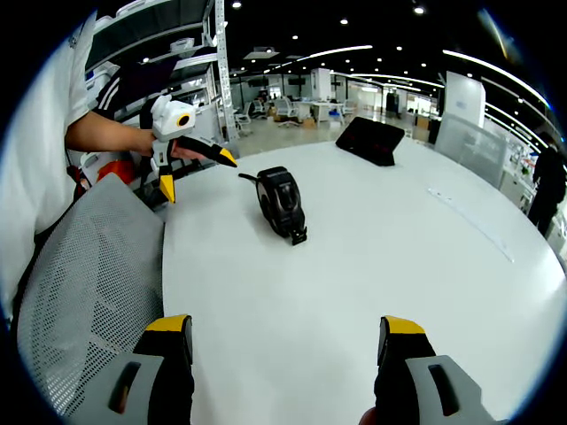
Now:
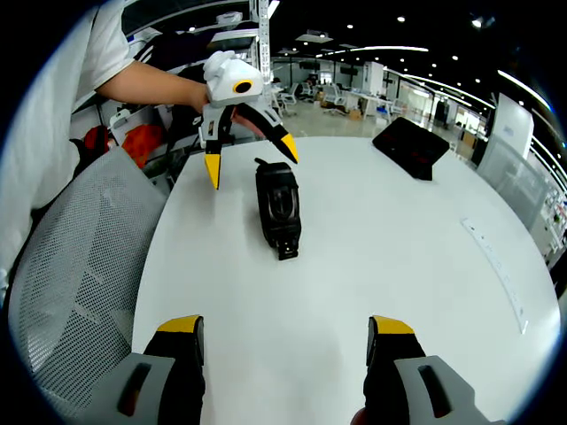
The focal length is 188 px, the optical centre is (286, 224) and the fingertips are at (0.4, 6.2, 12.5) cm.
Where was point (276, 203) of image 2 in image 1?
[285, 195]
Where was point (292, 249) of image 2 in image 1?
[302, 233]
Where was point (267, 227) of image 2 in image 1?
[277, 220]
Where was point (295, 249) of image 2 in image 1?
[304, 233]
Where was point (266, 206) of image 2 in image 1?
[275, 201]
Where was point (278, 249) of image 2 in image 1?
[291, 235]
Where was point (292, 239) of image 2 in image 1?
[299, 227]
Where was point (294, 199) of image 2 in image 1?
[296, 193]
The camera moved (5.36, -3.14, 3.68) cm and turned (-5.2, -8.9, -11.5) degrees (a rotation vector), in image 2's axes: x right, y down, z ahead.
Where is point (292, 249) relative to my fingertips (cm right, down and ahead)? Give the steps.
In image 1: (302, 233)
Lens distortion: small
With the camera's turn undone = (302, 233) rotated by (5.2, 8.9, 11.5) degrees = (331, 222)
Disparity in x = 331 - 292 = 39 px
Pixels from centre = 331 - 286 = 45 px
Depth = (focal length * move right - pixels from centre * move ahead) / disparity = (188 * 5.36 - 45 * 3.68) / 39 = (1007.68 - 165.6) / 39 = 842.08 / 39 = 21.6 cm
Right of the camera = (x - centre x) * depth / focal length = (292 - 286) * 21.6 / 188 = 0.7 cm
Down from the camera = (y - centre y) * depth / focal length = (249 - 224) * 21.6 / 188 = 2.9 cm
Offset = (right, down, depth) - fingertips = (0.7, 2.9, 21.6) - (0.4, 6.2, 12.5) = (0.3, -3.3, 9.1) cm
Between the fingers? no
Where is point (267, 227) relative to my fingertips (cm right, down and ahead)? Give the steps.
In image 1: (277, 220)
Lens distortion: small
With the camera's turn undone = (277, 220) rotated by (5.2, 8.9, 11.5) degrees = (309, 204)
Disparity in x = 309 - 267 = 42 px
Pixels from centre = 309 - 286 = 23 px
Depth = (focal length * move right - pixels from centre * move ahead) / disparity = (188 * 5.36 - 23 * 3.68) / 42 = (1007.68 - 84.64) / 42 = 923.04 / 42 = 22.0 cm
Right of the camera = (x - centre x) * depth / focal length = (267 - 286) * 22.0 / 188 = -2.2 cm
Down from the camera = (y - centre y) * depth / focal length = (227 - 224) * 22.0 / 188 = 0.4 cm
Offset = (right, down, depth) - fingertips = (-2.2, 0.4, 22.0) - (0.4, 6.2, 12.5) = (-2.6, -5.8, 9.5) cm
Between the fingers? no
